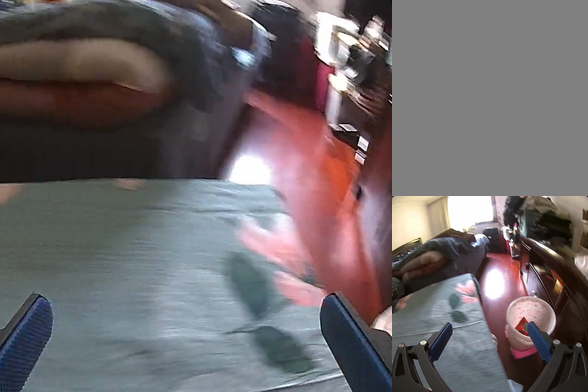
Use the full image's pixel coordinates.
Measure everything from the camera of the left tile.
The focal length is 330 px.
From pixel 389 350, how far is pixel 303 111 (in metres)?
2.472

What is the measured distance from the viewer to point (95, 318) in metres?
0.294

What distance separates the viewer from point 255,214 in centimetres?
45.3

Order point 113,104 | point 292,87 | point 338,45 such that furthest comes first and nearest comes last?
1. point 292,87
2. point 338,45
3. point 113,104

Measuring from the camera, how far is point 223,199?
47.3 centimetres

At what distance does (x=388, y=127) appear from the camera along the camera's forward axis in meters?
1.155

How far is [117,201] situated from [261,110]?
6.418 ft

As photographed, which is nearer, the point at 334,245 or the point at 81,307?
the point at 81,307

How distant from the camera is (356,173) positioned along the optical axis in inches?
65.98

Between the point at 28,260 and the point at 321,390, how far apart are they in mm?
339

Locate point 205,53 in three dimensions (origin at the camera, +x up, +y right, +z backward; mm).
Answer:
(261, 19, -562)

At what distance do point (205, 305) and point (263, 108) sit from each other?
6.887 ft

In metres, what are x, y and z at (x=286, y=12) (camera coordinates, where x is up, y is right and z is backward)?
(1.511, 0.760, -2.344)

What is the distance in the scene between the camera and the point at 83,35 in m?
0.548

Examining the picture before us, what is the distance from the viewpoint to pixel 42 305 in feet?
0.331

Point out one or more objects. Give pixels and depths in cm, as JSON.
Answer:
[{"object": "bed", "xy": [118, 146], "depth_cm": 61.5}, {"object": "table", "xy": [109, 263], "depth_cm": 35.2}]

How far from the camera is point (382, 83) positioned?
150.9 centimetres

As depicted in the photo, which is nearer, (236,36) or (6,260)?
(6,260)
